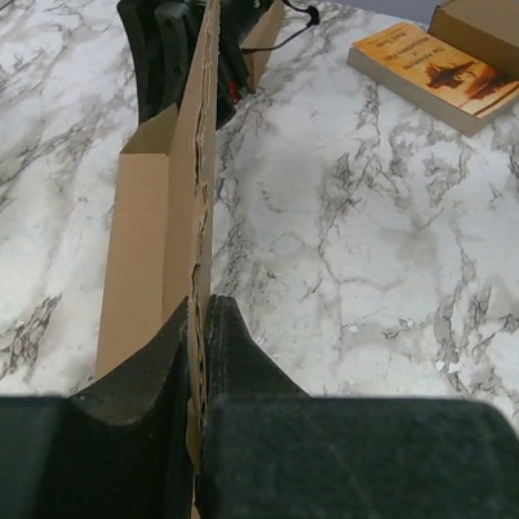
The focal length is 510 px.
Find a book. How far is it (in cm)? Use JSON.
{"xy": [443, 80], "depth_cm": 56.2}
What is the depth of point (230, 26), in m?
0.356
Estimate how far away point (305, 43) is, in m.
0.637
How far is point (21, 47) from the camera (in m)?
0.616
